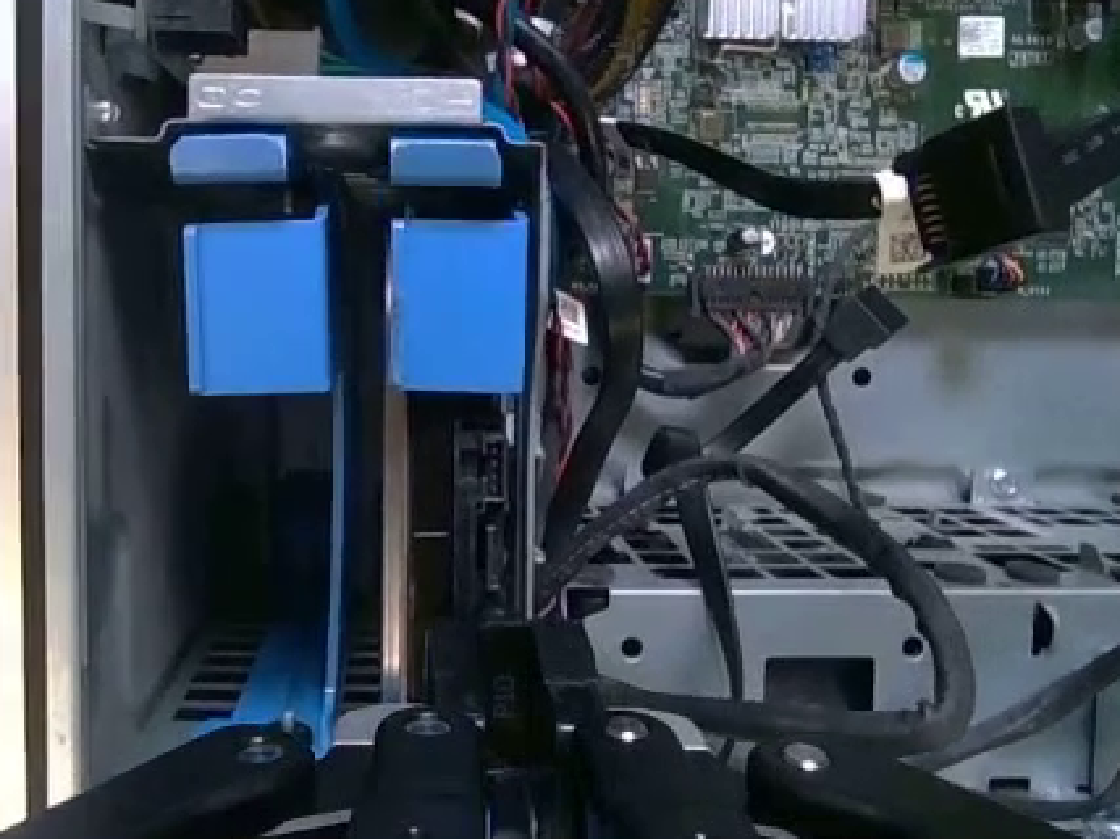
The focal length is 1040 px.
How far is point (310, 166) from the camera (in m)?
0.162
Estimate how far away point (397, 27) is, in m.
0.230
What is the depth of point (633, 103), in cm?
29.0
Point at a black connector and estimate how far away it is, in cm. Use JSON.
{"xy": [982, 176], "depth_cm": 11.0}
